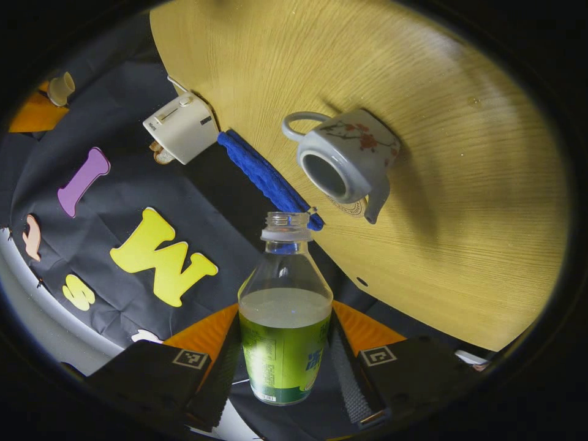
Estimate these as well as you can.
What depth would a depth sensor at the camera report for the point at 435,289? around 9.6 in
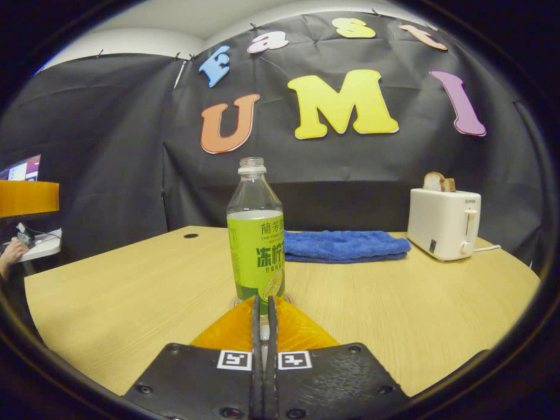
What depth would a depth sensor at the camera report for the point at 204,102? around 31.3 in
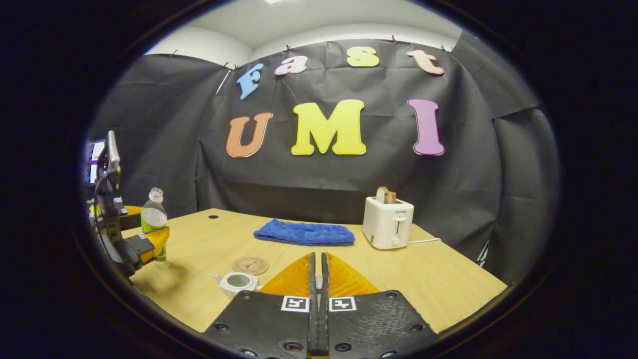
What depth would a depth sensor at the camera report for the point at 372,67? around 25.5 in
